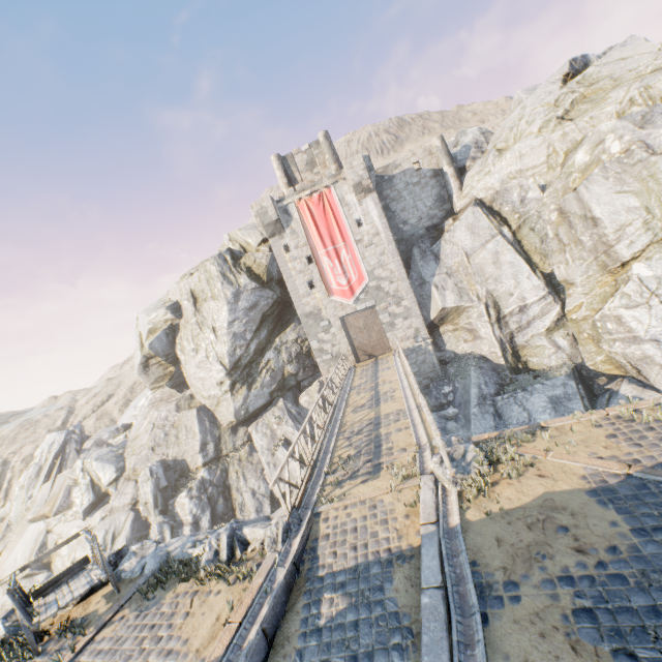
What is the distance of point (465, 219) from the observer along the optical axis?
24.9 m

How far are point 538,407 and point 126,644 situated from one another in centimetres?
2066

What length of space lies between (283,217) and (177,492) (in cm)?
2321

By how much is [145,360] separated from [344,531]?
31.9 m

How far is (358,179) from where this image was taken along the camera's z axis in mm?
24438

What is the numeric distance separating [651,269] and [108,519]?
39.0 m

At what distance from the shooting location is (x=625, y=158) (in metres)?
17.1

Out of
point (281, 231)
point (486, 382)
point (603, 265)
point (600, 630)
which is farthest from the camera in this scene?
point (281, 231)

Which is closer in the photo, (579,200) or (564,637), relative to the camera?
(564,637)

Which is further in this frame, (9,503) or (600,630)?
(9,503)

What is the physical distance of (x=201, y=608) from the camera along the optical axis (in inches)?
274

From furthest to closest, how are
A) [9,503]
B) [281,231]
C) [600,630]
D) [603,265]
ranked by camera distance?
1. [9,503]
2. [281,231]
3. [603,265]
4. [600,630]

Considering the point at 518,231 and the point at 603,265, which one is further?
the point at 518,231

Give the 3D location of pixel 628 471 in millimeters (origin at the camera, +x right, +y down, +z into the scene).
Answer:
(5577, 2628, 6207)

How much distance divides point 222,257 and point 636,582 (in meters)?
29.8

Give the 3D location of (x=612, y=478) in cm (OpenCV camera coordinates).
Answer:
(531, 278, 623)

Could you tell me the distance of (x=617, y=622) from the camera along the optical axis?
4.09 metres

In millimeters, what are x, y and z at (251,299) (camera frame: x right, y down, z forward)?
(-6653, -2652, 27828)

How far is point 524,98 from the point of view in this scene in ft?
88.7

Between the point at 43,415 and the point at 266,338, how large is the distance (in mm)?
51638

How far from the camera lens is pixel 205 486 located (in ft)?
84.6

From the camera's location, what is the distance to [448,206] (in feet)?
88.9

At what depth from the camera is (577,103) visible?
21547mm
